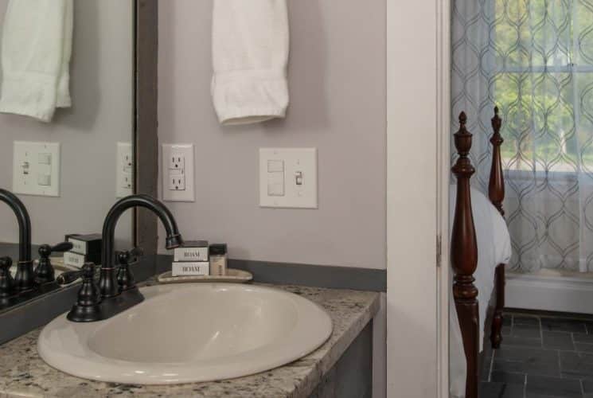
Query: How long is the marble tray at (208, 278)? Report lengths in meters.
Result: 0.177 m.
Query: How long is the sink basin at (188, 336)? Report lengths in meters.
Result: 0.484 m.
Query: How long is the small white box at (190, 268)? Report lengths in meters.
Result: 0.071 m.
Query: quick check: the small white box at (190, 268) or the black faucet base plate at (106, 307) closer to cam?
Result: The black faucet base plate.
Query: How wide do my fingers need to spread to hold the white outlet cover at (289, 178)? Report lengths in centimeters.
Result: 11.8 cm.
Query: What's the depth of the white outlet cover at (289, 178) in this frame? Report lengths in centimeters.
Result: 177.4 cm.
